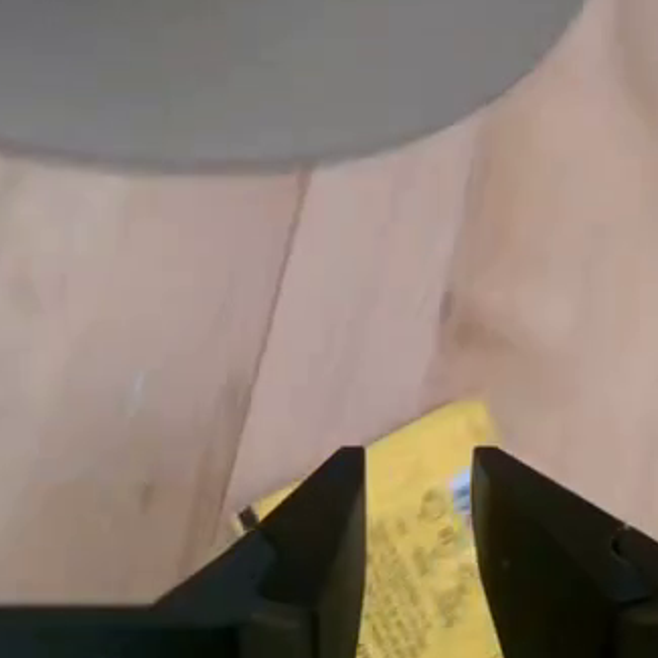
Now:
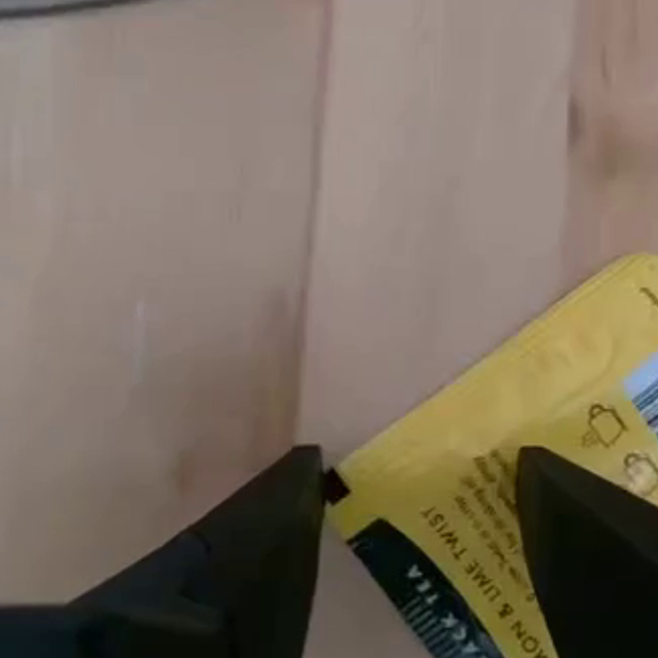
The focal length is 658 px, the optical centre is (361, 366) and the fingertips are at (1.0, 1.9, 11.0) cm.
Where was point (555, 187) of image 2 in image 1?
[427, 344]
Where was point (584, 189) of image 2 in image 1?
[445, 349]
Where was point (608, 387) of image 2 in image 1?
[439, 482]
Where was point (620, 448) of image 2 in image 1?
[439, 524]
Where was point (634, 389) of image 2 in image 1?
[453, 487]
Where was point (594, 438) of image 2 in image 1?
[425, 513]
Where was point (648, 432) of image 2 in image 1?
[457, 516]
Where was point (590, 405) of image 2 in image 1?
[426, 492]
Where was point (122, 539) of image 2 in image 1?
[95, 540]
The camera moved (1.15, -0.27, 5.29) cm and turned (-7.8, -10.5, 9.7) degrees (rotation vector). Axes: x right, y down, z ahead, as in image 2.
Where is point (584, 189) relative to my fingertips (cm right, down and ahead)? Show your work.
Same point in image 1: (445, 349)
Lens distortion: small
Corrected for the turn = (445, 349) rotated by (7.8, 10.5, -9.7) degrees = (562, 231)
Parallax in y = 231 - 189 = 42 px
Pixels from centre = 231 - 366 = -135 px
Depth = (focal length * move down - pixels from centre * move ahead) / parallax = (658 * (-0.27) - (-135) * 5.29) / 42 = (-177.66 - (-714.15)) / 42 = 536.49 / 42 = 12.8 cm
Right of the camera = (x - centre x) * depth / focal length = (584 - 361) * 12.8 / 658 = 4.3 cm
Down from the camera = (y - centre y) * depth / focal length = (189 - 366) * 12.8 / 658 = -3.4 cm
From the fingertips = (right, down, depth) - fingertips = (4.3, -3.4, 12.8) - (1.0, 1.9, 11.0) = (3.3, -5.3, 1.8) cm
Between the fingers? no
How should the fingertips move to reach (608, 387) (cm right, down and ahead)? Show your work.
Same point in image 1: (439, 482)
Lens distortion: small
Corrected for the turn = (439, 482) rotated by (7.8, 10.5, -9.7) degrees = (575, 369)
Parallax in x = 575 - 608 = -33 px
Pixels from centre = 575 - 361 = 214 px
Depth = (focal length * move right - pixels from centre * move ahead) / parallax = (658 * 1.15 - 214 * 5.29) / (-33) = (756.7 - 1132.06) / (-33) = -375.36 / (-33) = 11.4 cm
Right of the camera = (x - centre x) * depth / focal length = (608 - 361) * 11.4 / 658 = 4.3 cm
Down from the camera = (y - centre y) * depth / focal length = (387 - 366) * 11.4 / 658 = 0.4 cm
From the fingertips = (right, down, depth) - fingertips = (4.3, 0.4, 11.4) - (1.0, 1.9, 11.0) = (3.3, -1.5, 0.4) cm
Between the fingers? maybe
